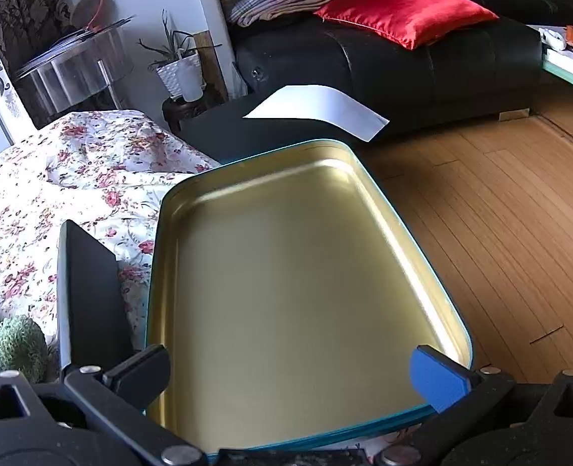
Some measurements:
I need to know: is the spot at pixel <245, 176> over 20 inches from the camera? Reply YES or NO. NO
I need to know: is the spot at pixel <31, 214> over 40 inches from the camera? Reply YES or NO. NO
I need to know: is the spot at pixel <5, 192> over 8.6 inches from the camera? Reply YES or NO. YES
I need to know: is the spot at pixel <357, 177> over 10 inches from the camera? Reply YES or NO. YES
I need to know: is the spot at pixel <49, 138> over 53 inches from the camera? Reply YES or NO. NO
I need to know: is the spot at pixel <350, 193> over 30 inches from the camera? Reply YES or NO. NO
